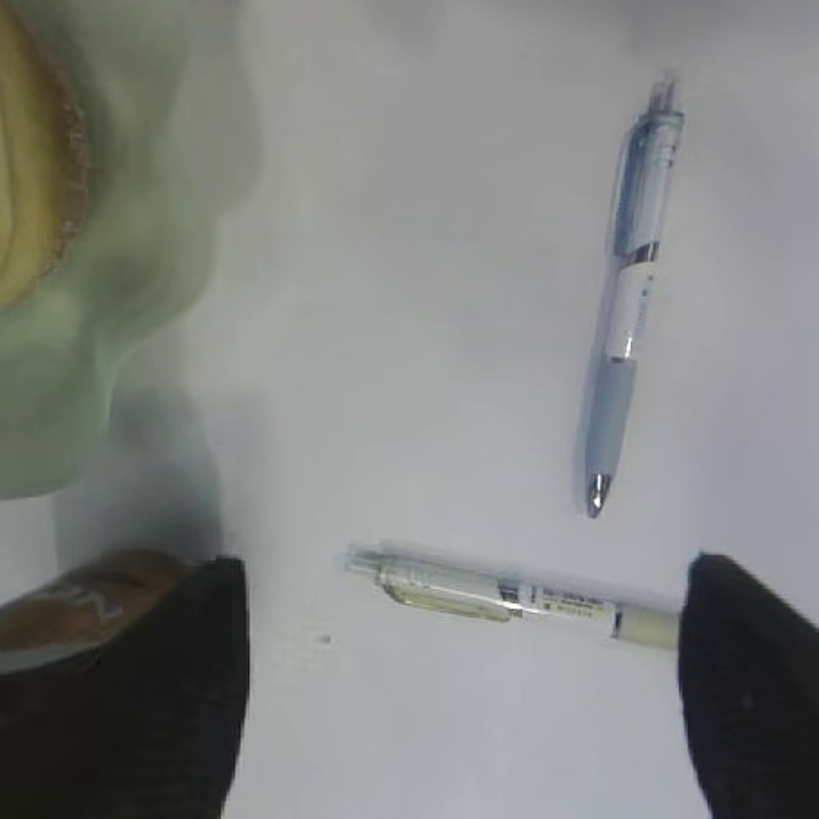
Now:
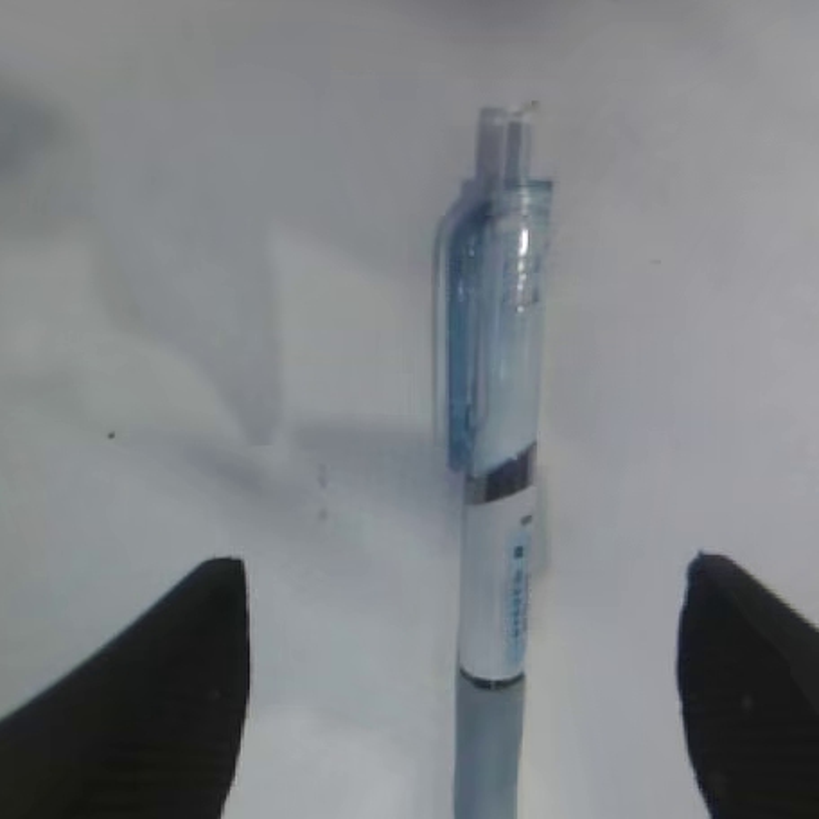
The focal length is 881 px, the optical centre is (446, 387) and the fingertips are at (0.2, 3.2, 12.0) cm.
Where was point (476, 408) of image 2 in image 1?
[633, 218]
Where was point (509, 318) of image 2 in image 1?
[657, 170]
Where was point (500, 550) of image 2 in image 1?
[635, 290]
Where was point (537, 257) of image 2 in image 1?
[674, 146]
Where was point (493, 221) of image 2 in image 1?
[654, 128]
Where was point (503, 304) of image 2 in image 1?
[655, 163]
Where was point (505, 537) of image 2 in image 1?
[638, 284]
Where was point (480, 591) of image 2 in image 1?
[622, 310]
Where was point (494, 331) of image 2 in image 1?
[648, 176]
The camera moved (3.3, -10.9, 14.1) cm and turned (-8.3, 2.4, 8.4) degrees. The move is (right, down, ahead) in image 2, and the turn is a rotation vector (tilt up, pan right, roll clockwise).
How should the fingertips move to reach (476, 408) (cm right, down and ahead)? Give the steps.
Match in image 1: (633, 218)
Lens distortion: small
Corrected for the turn = (633, 218) rotated by (8.3, -2.4, -8.4) degrees = (565, 59)
Disparity in y = 59 - 408 = -349 px
Pixels from centre = 59 - 387 = -328 px
Depth = (focal length * move down - pixels from centre * move ahead) / disparity = (881 * (-10.9) - (-328) * 14.1) / (-349) = (-9602.9 - (-4624.8)) / (-349) = -4978.1 / (-349) = 14.3 cm
Right of the camera = (x - centre x) * depth / focal length = (476 - 446) * 14.3 / 881 = 0.5 cm
Down from the camera = (y - centre y) * depth / focal length = (408 - 387) * 14.3 / 881 = 0.3 cm
Offset = (right, down, depth) - fingertips = (0.5, 0.3, 14.3) - (0.2, 3.2, 12.0) = (0.3, -2.9, 2.3) cm
Would the fingertips close on that exact spot? no
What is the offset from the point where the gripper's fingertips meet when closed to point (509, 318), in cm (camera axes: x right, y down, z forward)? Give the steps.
Match in image 1: (657, 170)
Lens distortion: small
Corrected for the turn = (657, 170) rotated by (8.3, -2.4, -8.4) degrees = (583, 4)
Disparity in y = 4 - 318 = -314 px
Pixels from centre = 4 - 387 = -383 px
Depth = (focal length * move down - pixels from centre * move ahead) / disparity = (881 * (-10.9) - (-383) * 14.1) / (-314) = (-9602.9 - (-5400.3)) / (-314) = -4202.6 / (-314) = 13.4 cm
Right of the camera = (x - centre x) * depth / focal length = (509 - 446) * 13.4 / 881 = 1.0 cm
Down from the camera = (y - centre y) * depth / focal length = (318 - 387) * 13.4 / 881 = -1.0 cm
Offset = (right, down, depth) - fingertips = (1.0, -1.0, 13.4) - (0.2, 3.2, 12.0) = (0.8, -4.2, 1.4) cm
Would the fingertips close on that exact spot? no
